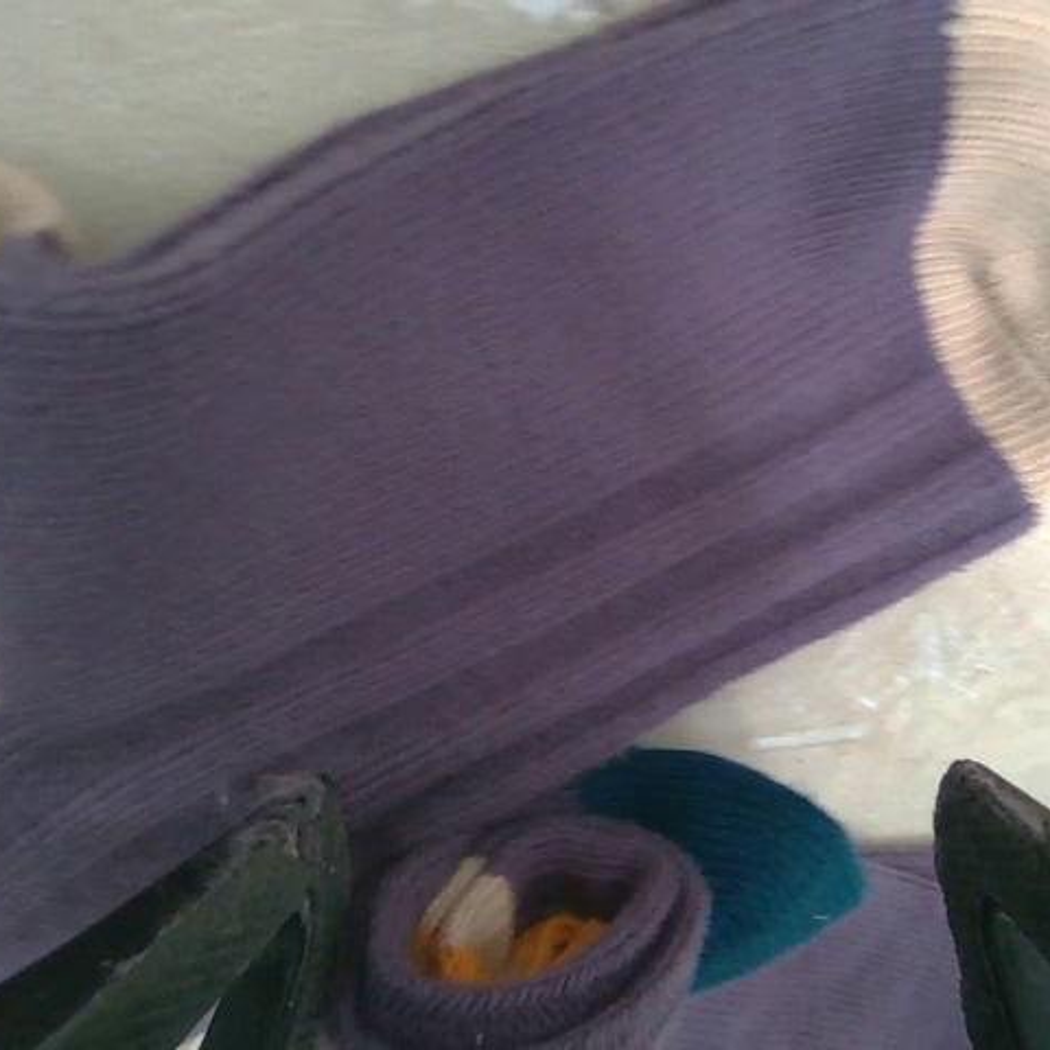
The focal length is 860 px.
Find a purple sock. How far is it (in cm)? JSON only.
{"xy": [482, 460], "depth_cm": 9.8}
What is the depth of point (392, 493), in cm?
9.4
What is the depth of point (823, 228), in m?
0.12
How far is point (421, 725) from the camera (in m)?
0.10
